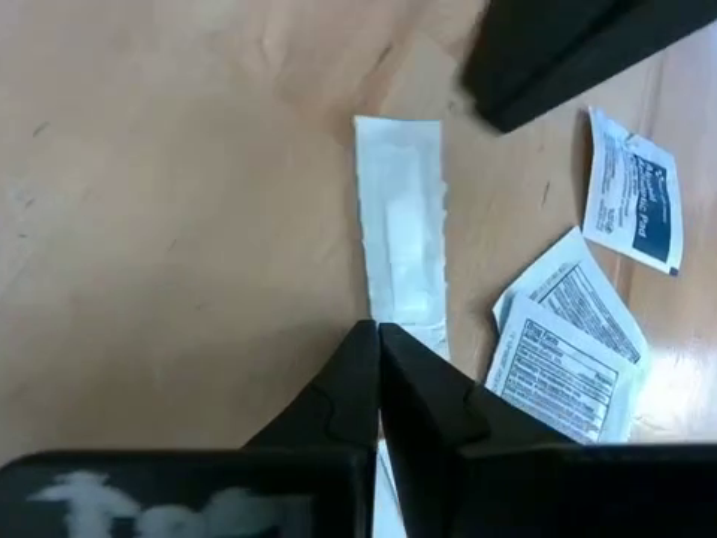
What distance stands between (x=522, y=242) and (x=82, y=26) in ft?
0.38

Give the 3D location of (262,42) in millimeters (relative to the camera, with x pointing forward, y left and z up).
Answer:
(111, 22, 52)

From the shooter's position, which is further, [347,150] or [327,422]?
[347,150]

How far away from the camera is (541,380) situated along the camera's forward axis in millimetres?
130

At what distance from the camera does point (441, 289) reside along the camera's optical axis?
0.12m

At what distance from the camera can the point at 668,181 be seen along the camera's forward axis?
0.18 m

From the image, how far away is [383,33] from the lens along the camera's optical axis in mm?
129

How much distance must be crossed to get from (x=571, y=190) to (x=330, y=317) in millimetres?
94

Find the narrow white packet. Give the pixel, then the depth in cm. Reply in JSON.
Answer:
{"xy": [399, 224], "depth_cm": 11.9}

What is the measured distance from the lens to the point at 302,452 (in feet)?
0.12

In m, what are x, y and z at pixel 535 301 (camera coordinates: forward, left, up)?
(0.136, -0.049, -0.009)

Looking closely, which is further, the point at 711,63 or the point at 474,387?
the point at 711,63

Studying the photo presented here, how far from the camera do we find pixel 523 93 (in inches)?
3.13

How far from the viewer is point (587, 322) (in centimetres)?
14.5

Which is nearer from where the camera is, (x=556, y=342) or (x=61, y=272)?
(x=61, y=272)

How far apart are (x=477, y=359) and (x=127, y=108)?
9.7 cm

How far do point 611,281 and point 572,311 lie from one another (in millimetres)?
23

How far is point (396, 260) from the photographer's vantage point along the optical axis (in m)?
0.12
